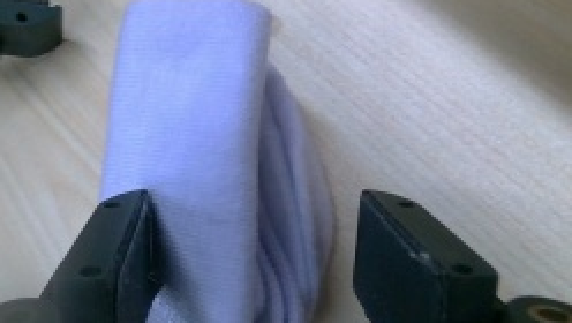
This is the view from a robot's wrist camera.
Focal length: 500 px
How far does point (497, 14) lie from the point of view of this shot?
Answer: 12.0 cm.
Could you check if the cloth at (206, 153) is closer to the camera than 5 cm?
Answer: No.
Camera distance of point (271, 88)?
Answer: 12.6 cm.
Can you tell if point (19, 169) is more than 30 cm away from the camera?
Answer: No.
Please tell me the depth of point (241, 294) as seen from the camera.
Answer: 8.9 cm.
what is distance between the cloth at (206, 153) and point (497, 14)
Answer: 7.1 cm.
